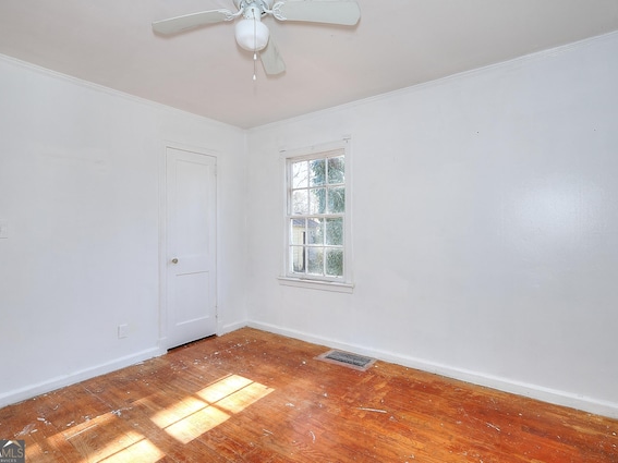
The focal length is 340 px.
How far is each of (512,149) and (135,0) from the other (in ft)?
9.18

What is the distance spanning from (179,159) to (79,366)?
7.12 ft

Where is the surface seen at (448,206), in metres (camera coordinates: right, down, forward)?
(1.22, -0.22, 2.96)

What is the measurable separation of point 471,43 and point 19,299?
3.86 m

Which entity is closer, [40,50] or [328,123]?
[40,50]

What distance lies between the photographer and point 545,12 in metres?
2.06

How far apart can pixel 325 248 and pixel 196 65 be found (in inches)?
85.8

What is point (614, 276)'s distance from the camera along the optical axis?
92.3 inches

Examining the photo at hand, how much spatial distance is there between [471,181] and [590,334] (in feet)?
4.57

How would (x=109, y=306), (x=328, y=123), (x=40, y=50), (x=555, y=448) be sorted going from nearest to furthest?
(x=555, y=448)
(x=40, y=50)
(x=109, y=306)
(x=328, y=123)

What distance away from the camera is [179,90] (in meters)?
3.10

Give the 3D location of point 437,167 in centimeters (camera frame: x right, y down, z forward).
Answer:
(115, -57, 301)

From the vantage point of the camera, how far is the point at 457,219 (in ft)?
9.58

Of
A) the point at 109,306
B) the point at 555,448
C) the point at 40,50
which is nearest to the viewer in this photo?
the point at 555,448

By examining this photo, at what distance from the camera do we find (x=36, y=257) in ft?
8.64

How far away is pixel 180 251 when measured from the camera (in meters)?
3.66

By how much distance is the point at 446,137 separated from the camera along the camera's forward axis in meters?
2.96

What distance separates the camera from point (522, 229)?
2.64 metres

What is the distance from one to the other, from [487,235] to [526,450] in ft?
4.91

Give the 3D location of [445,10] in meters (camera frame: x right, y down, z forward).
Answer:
(0.82, -1.33, 2.02)

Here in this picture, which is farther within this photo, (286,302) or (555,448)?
(286,302)

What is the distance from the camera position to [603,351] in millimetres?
2375

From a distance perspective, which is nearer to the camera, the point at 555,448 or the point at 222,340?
the point at 555,448
